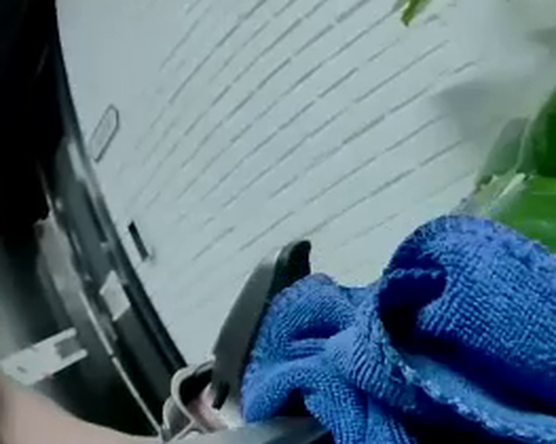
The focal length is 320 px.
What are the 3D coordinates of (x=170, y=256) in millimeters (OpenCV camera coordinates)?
(-394, 122, 1206)

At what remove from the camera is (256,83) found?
869 mm

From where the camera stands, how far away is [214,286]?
109.5 cm

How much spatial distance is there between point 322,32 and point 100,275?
1.900 metres

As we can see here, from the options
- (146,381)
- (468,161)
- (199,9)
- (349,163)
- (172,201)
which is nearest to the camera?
(468,161)

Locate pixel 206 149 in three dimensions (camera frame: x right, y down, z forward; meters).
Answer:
(-0.223, -0.220, 1.014)

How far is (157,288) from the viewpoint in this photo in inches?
51.00

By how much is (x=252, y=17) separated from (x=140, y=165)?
0.665 m

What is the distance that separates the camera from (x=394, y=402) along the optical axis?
0.235 feet

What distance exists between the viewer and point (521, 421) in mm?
51

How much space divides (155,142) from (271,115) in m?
0.509

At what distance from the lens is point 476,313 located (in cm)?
6.5

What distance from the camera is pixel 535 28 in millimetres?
448

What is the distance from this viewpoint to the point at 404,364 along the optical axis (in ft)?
0.224

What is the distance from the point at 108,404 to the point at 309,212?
269.9 cm

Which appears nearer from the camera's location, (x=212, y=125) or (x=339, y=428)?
(x=339, y=428)

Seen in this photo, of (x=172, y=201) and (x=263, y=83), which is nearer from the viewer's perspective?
(x=263, y=83)
